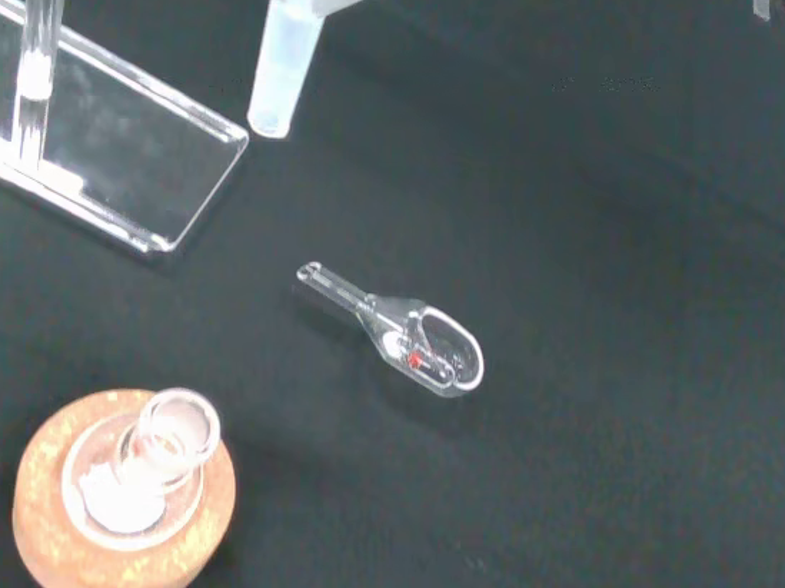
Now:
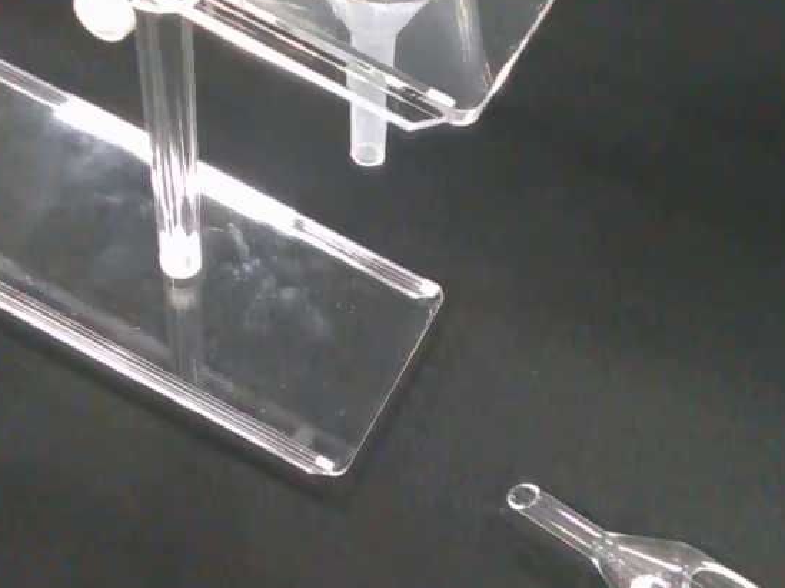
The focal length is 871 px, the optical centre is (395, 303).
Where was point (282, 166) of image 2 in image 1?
[117, 32]
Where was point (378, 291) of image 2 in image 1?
[197, 130]
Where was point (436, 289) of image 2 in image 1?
[243, 134]
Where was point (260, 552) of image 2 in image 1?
[104, 295]
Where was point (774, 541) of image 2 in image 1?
[482, 320]
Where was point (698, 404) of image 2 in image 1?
[435, 232]
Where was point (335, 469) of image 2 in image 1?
[163, 246]
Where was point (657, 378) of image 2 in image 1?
[407, 213]
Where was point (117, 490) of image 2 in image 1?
out of view
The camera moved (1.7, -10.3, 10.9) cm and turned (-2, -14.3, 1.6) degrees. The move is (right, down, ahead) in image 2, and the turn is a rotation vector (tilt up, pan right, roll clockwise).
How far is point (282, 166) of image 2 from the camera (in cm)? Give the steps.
Same point in image 1: (117, 32)
Lens distortion: small
Corrected for the turn = (117, 32) rotated by (2, 14.3, -1.6) degrees = (334, 16)
Disparity in y = 16 - 166 = -150 px
Pixels from centre = 16 - 303 = -287 px
Depth = (focal length * move down - pixels from centre * move ahead) / disparity = (871 * (-10.3) - (-287) * 10.9) / (-150) = (-8971.3 - (-3128.3)) / (-150) = -5843 / (-150) = 39.0 cm
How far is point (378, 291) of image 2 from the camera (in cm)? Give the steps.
Same point in image 1: (197, 130)
Lens distortion: small
Corrected for the turn = (197, 130) rotated by (2, 14.3, -1.6) degrees = (412, 105)
Disparity in y = 105 - 291 = -186 px
Pixels from centre = 105 - 303 = -198 px
Depth = (focal length * move down - pixels from centre * move ahead) / disparity = (871 * (-10.3) - (-198) * 10.9) / (-186) = (-8971.3 - (-2158.2)) / (-186) = -6813.1 / (-186) = 36.6 cm
